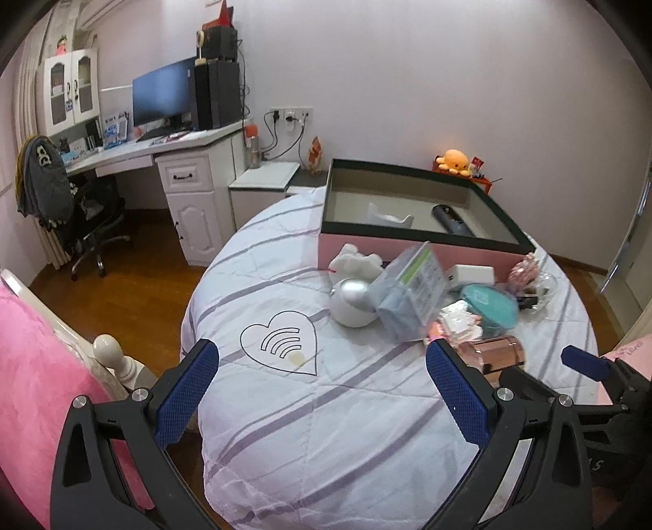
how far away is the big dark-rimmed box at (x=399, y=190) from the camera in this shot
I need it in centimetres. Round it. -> The depth is 44 centimetres.
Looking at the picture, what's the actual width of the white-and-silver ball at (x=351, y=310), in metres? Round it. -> 0.03 metres, roughly.
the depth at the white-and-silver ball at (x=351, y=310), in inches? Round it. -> Roughly 8 inches from the viewpoint.
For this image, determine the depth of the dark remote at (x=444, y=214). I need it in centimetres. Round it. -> I'd say 36 centimetres.
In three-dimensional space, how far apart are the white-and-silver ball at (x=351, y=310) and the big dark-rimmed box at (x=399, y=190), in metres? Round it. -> roughly 0.33 metres
